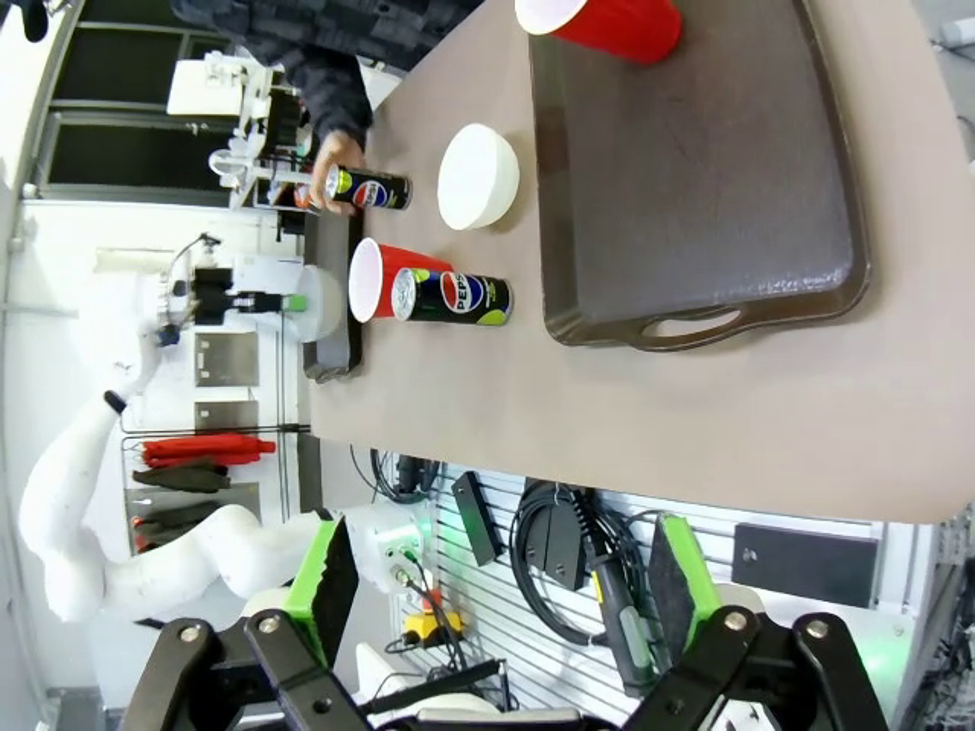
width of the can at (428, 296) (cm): 5.0
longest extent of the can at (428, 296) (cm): 12.4
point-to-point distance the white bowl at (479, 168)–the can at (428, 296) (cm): 14.5
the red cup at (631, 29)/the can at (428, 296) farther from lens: can
